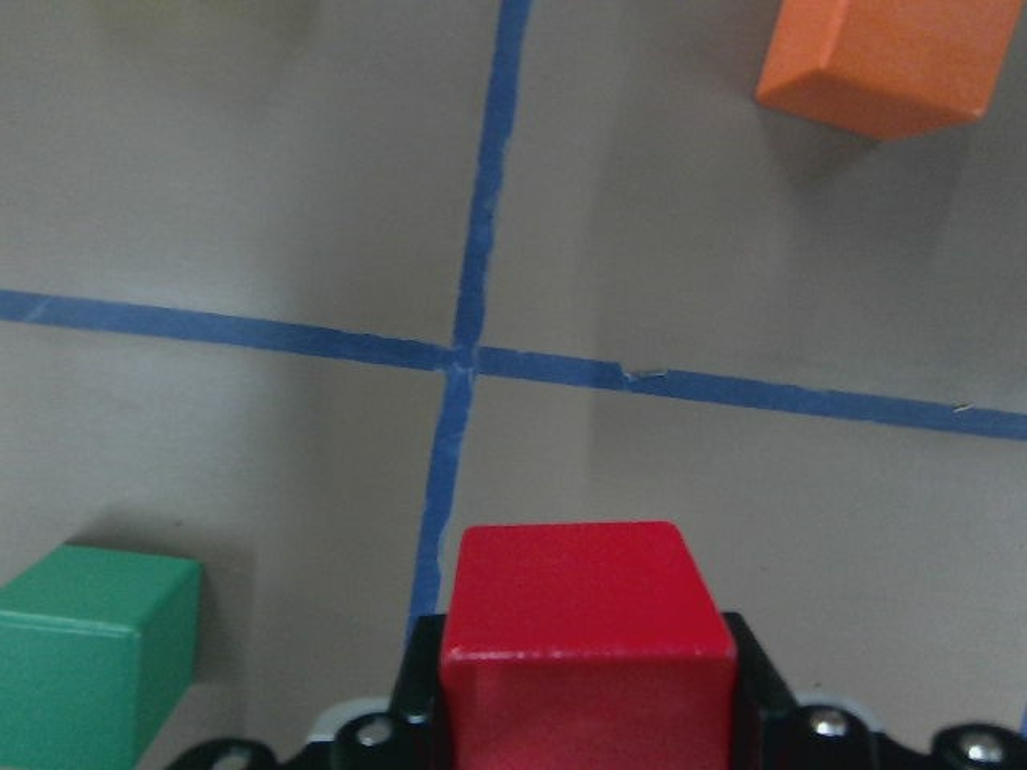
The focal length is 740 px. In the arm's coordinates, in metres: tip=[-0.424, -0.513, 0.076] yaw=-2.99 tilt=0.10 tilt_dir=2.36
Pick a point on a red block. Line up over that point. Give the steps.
Red block: at (589, 645)
Going straight down, the gripper lands at: (541, 523)
Gap right in the image ≈ -0.002 m
Gap up in the image ≈ 0.022 m (measured parallel to the ground, though from here the point appears below the landing spot)
Image right, in the arm's axes = (cos(yaw), sin(yaw)) = (cos(-2.99), sin(-2.99)) = (-0.989, -0.151)
Image up, in the arm's axes = (-sin(yaw), cos(yaw)) = (0.151, -0.989)
Move = gap right * image right + gap up * image up = -0.002 * (-0.989, -0.151) + 0.022 * (0.151, -0.989) = (0.005, -0.021) m
Goal = tip + move = (-0.424, -0.513) + (0.005, -0.021) = (-0.419, -0.534) m
Length of the move = sqrt(0.005^2 + (-0.021)^2) = 0.022 m
Lined up before the move (within 0.02 m)? 0.022 >= 0.02, so no
